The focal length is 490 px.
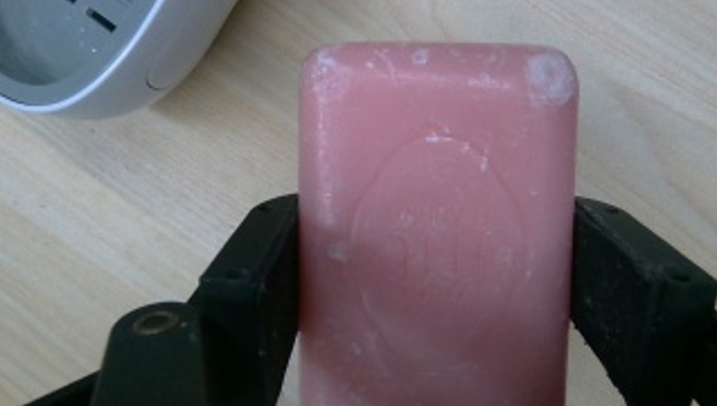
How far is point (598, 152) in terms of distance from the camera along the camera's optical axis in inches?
6.15

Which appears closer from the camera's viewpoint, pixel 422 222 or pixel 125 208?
pixel 422 222

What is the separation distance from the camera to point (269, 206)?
0.10 metres

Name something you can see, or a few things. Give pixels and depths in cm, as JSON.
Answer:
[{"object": "pink rectangular soap bar", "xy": [436, 235], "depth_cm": 8.4}, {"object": "slotted grey plastic soap dish", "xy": [93, 14], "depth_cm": 14.4}]

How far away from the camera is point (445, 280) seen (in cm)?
8.5

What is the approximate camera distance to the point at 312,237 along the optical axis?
3.45 inches

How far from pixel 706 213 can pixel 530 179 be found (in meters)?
0.11

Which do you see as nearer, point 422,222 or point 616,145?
point 422,222

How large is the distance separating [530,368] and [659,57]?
0.398 feet

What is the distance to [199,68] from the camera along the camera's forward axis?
0.574ft

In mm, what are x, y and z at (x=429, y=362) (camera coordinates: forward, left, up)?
(86, -13, -28)

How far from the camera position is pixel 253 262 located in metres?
0.07

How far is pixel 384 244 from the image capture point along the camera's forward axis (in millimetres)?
85

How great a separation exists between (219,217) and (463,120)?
0.12m

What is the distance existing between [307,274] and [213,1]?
8.0cm

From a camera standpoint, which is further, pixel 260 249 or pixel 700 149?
pixel 700 149

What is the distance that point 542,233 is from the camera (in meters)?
0.08

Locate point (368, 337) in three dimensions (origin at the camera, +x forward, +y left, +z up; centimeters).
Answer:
(8.7, -0.2, -2.4)
